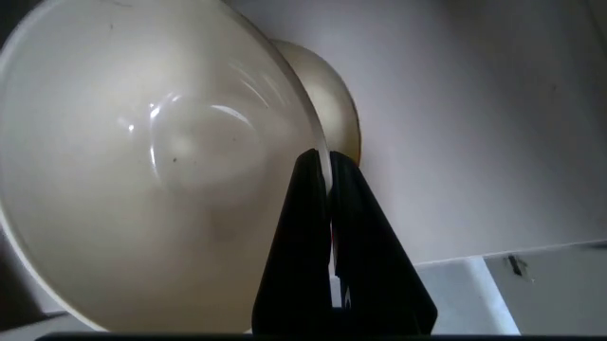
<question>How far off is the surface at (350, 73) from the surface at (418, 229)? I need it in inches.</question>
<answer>about 4 inches</answer>
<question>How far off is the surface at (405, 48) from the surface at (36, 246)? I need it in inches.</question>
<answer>about 9 inches</answer>
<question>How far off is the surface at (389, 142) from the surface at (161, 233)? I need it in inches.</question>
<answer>about 6 inches</answer>
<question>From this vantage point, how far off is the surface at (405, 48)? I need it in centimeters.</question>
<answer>about 20 centimeters</answer>
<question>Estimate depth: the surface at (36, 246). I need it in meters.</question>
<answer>about 0.15 meters</answer>
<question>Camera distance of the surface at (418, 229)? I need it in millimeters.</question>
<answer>about 176 millimeters</answer>
